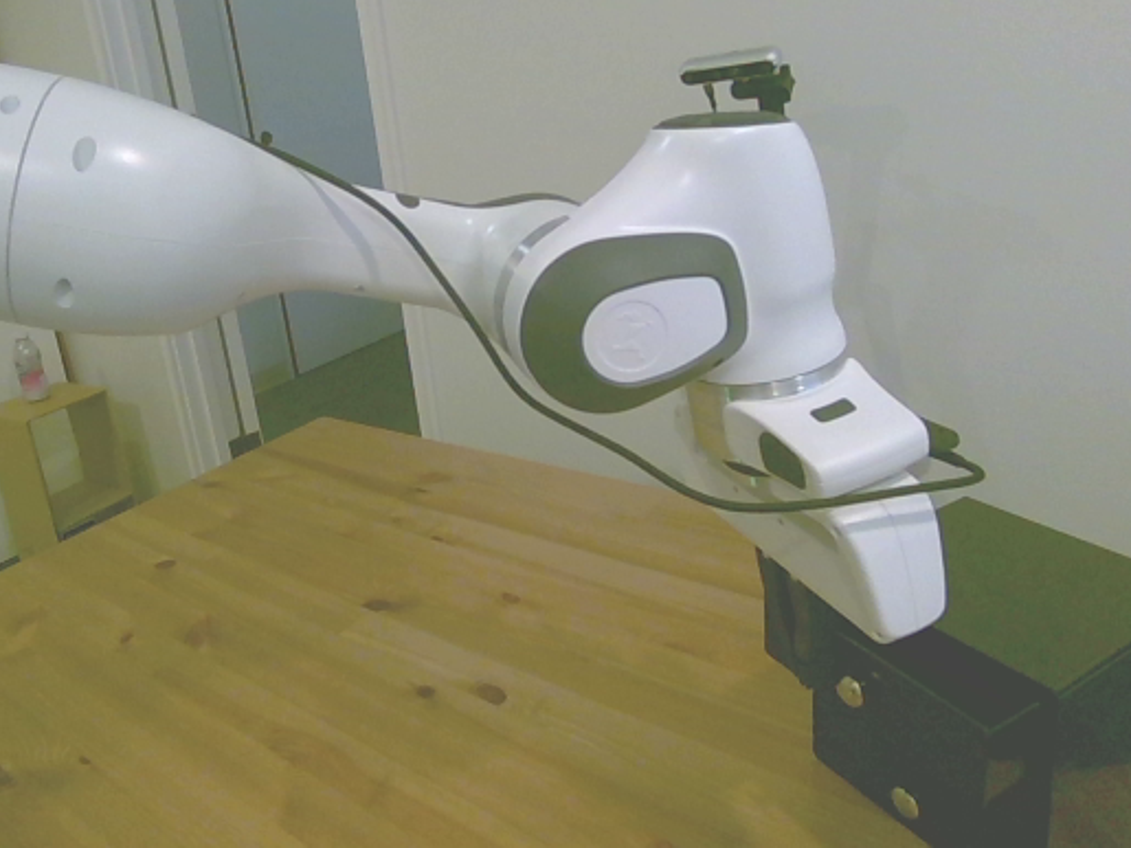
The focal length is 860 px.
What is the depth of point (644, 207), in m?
0.403
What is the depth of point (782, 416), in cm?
42.3
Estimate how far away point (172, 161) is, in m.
0.345
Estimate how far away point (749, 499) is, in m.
0.496
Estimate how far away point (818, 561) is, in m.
0.442
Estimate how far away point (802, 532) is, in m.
0.449
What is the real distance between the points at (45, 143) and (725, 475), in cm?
40.3
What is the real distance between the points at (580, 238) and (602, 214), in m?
0.019
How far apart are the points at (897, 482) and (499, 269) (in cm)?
21.5
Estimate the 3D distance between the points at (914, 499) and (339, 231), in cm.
31.3
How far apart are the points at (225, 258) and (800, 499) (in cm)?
29.5
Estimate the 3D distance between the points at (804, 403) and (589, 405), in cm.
11.0
